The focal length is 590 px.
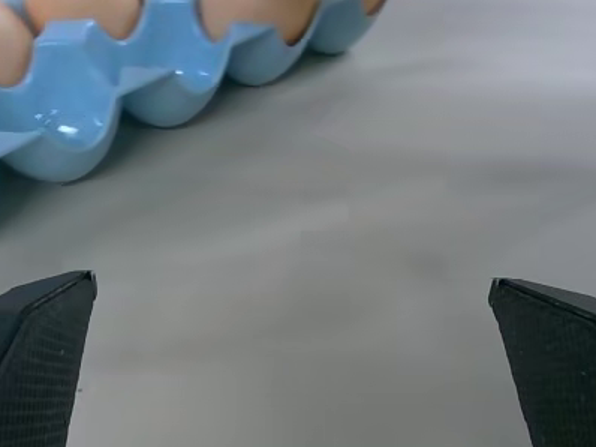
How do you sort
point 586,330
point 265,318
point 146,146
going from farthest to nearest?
point 146,146 > point 265,318 > point 586,330

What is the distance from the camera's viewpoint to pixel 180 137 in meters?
0.24

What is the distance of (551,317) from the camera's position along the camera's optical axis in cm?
8.7

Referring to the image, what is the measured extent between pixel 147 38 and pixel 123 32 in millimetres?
11

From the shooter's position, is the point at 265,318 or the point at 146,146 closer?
the point at 265,318

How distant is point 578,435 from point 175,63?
0.666ft

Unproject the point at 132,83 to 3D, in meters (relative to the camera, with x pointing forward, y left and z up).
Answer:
(0.197, 0.056, 0.047)

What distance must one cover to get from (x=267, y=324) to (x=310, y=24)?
0.14 metres

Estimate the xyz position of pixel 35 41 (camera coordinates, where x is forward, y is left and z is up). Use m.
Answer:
(0.209, 0.095, 0.066)

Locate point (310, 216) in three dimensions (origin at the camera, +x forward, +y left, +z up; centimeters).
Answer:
(19.9, -0.4, 0.2)

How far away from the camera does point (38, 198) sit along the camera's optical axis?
0.21 metres

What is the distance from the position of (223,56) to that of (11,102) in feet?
0.25

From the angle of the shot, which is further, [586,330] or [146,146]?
[146,146]

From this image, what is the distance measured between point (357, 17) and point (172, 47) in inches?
3.25

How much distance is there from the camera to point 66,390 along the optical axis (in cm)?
8.4

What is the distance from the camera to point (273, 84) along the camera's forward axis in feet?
0.89

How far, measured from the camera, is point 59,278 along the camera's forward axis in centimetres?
9.2

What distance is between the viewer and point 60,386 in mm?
81

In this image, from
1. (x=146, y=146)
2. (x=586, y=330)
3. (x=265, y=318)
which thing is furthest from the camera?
(x=146, y=146)

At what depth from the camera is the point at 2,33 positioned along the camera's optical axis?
0.21 m

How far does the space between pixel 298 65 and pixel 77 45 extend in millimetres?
108

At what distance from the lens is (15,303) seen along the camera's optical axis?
0.07 meters

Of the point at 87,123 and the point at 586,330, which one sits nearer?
the point at 586,330
